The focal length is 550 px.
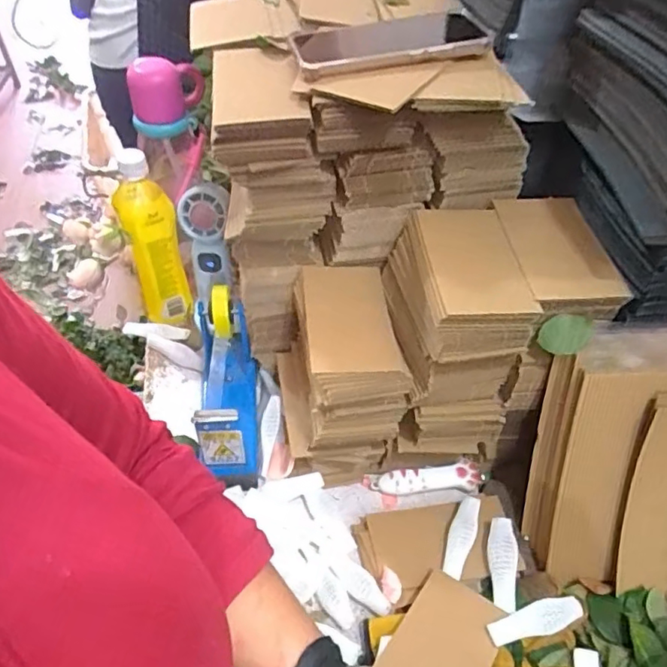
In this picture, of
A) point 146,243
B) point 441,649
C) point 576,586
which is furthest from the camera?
point 146,243

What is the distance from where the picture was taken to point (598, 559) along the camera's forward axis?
19.52 inches

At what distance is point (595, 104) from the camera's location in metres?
0.526

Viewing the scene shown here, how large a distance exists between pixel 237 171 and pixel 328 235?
106 millimetres

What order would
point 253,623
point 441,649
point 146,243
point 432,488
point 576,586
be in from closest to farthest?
point 253,623
point 441,649
point 576,586
point 432,488
point 146,243

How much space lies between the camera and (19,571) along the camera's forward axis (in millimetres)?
158

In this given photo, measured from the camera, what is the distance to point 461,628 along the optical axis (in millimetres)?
450

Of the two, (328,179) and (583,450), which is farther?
(328,179)

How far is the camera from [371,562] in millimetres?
512

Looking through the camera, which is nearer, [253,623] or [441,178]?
[253,623]

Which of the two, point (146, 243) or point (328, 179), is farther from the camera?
point (146, 243)

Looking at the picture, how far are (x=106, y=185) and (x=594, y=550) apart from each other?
2.082m

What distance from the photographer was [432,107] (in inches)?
19.00

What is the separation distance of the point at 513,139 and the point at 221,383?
389mm

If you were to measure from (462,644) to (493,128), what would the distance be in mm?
445

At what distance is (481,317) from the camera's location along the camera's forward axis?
1.434 feet

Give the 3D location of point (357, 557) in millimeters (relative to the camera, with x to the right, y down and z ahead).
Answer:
(24, 223, 516)

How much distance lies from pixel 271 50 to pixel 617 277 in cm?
38.6

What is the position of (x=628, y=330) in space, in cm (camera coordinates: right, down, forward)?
(24.7, 0.2, 47.1)

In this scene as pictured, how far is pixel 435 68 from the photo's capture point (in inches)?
19.77

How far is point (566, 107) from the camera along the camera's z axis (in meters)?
0.565

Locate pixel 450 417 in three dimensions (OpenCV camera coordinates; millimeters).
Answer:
(111, 84, 517)

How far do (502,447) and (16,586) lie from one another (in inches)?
20.05
